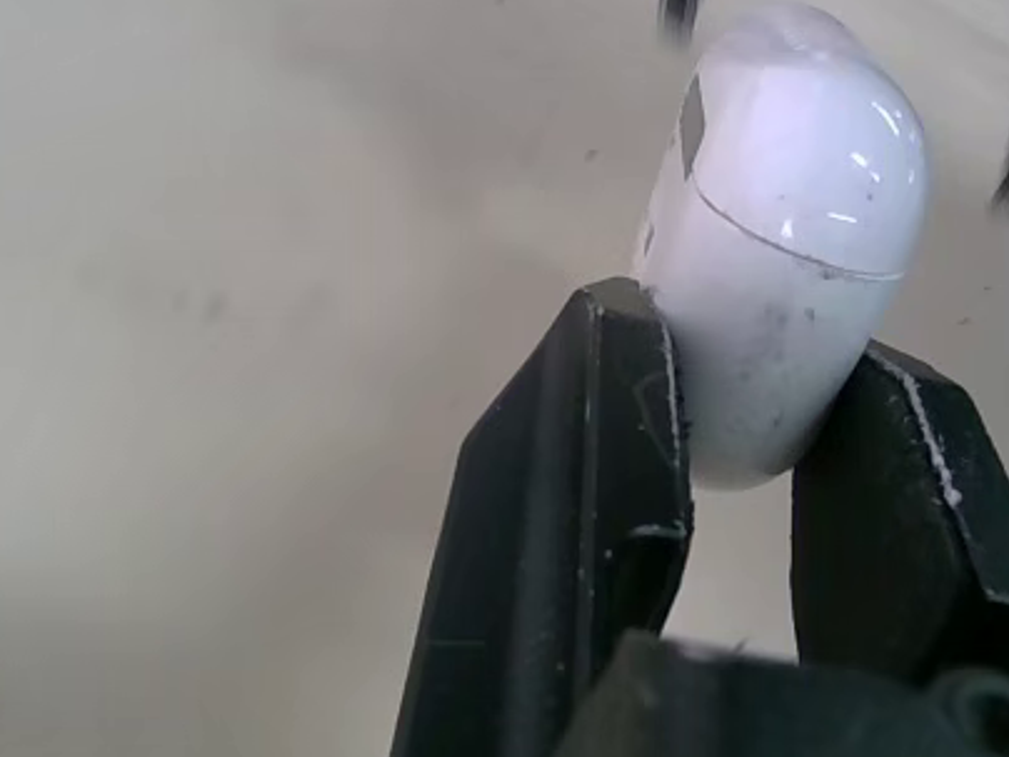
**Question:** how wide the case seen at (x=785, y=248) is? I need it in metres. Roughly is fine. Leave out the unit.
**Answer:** 0.02

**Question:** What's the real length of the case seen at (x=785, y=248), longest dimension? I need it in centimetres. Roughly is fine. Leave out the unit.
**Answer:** 4

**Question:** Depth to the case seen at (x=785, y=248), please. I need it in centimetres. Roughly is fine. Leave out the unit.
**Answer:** 8

